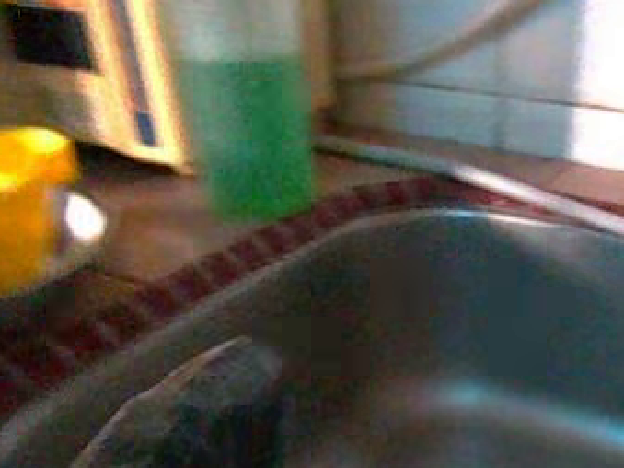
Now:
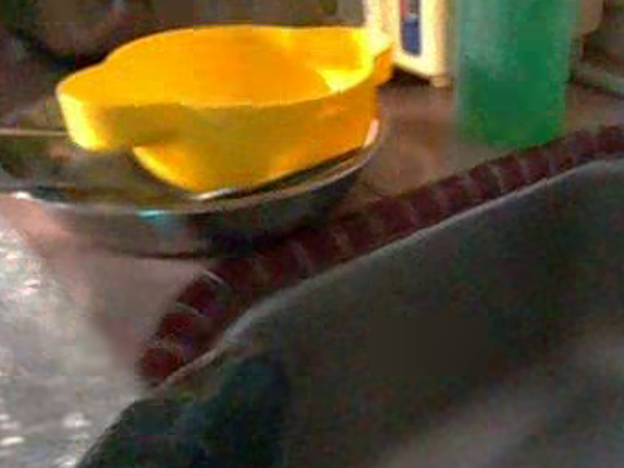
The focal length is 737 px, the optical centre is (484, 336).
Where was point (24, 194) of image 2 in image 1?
out of view
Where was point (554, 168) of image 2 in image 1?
[317, 232]
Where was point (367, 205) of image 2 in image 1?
[126, 295]
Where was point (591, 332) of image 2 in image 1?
[386, 383]
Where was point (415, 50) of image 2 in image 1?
[152, 142]
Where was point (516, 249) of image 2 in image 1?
[294, 315]
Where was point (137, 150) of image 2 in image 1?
out of view
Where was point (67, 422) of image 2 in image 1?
out of view
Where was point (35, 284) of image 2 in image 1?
out of view
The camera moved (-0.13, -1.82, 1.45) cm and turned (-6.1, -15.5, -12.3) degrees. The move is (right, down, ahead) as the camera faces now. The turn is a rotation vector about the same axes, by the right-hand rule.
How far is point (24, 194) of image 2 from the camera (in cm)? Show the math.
Same point in image 1: out of view, so can't triangulate
Estimated depth: about 26.9 cm
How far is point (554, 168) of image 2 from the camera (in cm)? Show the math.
Same point in image 1: (317, 232)
Lens distortion: small
Corrected for the turn = (317, 232) rotated by (6.1, 15.5, 12.3) degrees = (551, 141)
Disparity in y = 141 - 168 = -27 px
Pixels from centre = 141 - 336 = -195 px
Depth = (focal length * move down - pixels from centre * move ahead) / disparity = (737 * (-1.82) - (-195) * 1.45) / (-27) = (-1341.34 - (-282.75)) / (-27) = -1058.59 / (-27) = 39.2 cm
